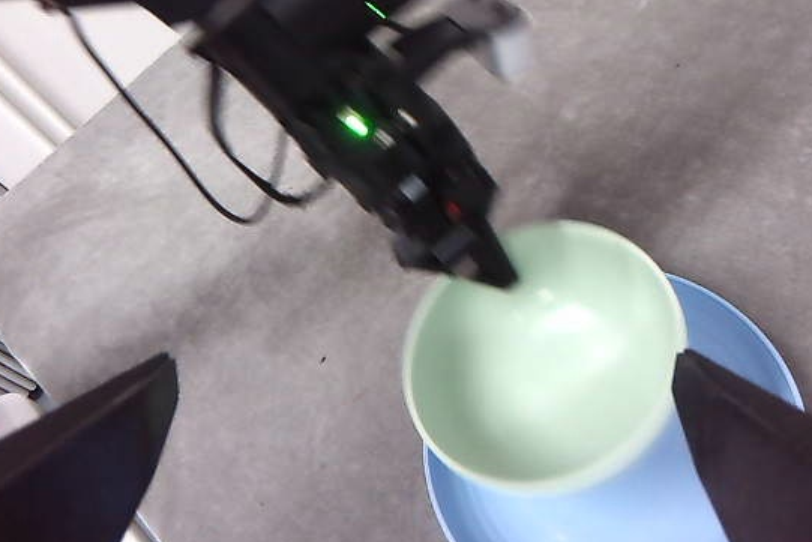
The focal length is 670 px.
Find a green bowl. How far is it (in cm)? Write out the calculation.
Pixel: (538, 382)
Opposite edges: (429, 446), (666, 280)
Size in pixels = sqrt((666 - 429)^2 + (446 - 280)^2) = 289 px
Real size: about 13.2 cm
Distance from the camera = focal length * real size / size in pixels = 670 * 13.2 / 289 = 30.6 cm
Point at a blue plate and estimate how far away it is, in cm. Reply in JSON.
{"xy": [647, 520], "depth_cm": 35.0}
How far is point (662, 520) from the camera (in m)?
0.347
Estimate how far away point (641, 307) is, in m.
0.315
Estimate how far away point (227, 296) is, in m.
0.548
